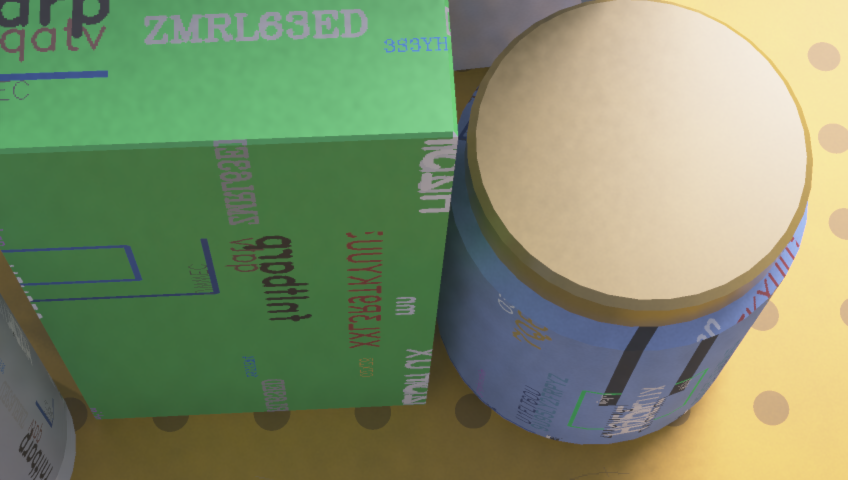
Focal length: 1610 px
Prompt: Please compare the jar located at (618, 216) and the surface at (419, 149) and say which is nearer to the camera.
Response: the surface at (419, 149)

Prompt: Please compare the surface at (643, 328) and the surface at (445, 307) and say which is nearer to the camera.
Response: the surface at (643, 328)

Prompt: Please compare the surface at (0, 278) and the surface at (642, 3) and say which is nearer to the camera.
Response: the surface at (642, 3)

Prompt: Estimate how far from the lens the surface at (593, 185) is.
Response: 14.6 in

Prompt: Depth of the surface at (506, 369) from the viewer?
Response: 16.6 in

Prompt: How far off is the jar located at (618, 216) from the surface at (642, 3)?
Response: 2.2 in

